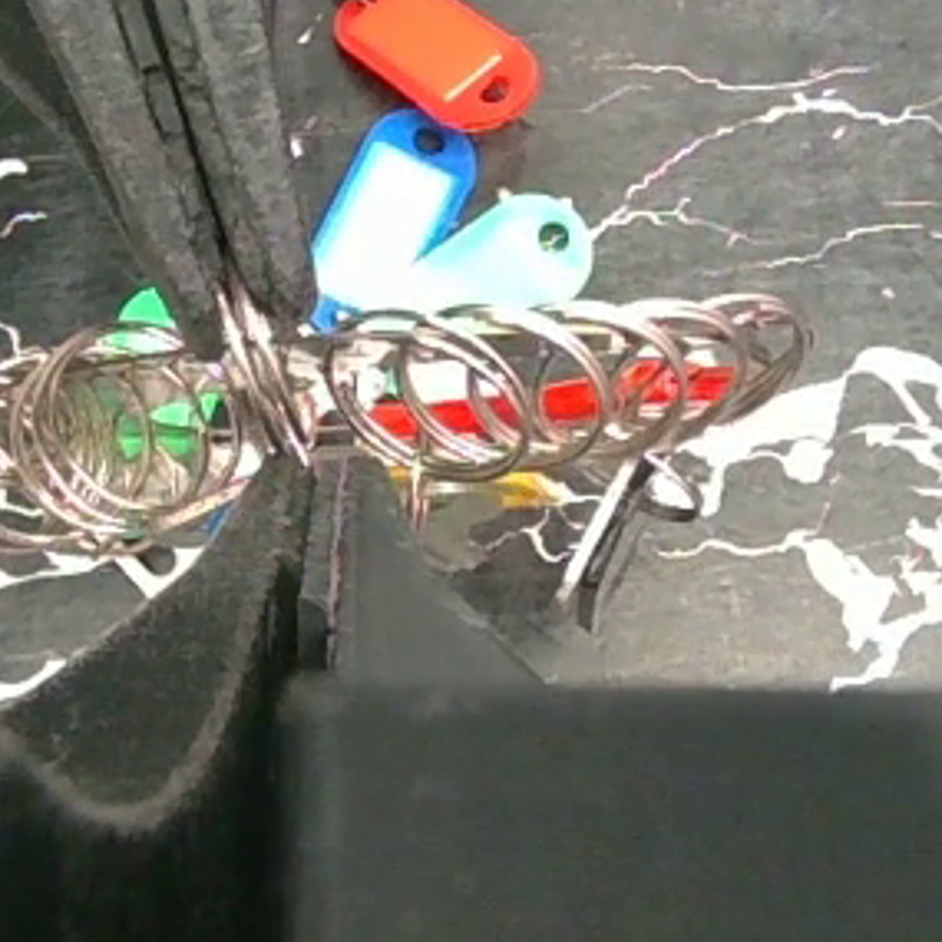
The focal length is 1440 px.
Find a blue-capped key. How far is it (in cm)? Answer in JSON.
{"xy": [414, 166], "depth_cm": 26.9}
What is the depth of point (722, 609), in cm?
24.6
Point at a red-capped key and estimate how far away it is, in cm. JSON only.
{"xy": [414, 34], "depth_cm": 27.6}
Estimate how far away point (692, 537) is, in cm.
25.1
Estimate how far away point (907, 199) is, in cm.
26.9
